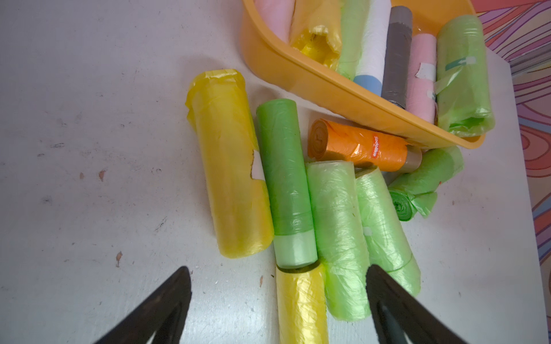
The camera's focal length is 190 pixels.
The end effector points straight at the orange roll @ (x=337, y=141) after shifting 6.3 centimeters to the right and 2.2 centimeters up.
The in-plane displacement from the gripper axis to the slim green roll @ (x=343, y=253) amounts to 6.2 centimeters to the right and 5.8 centimeters down.
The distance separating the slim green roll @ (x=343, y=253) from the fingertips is 10.6 centimeters.
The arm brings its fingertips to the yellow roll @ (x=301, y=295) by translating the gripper 2.1 centimeters to the right, 7.5 centimeters down and 3.8 centimeters forward.
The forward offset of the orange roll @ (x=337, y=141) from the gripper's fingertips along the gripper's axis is 12.7 centimeters.
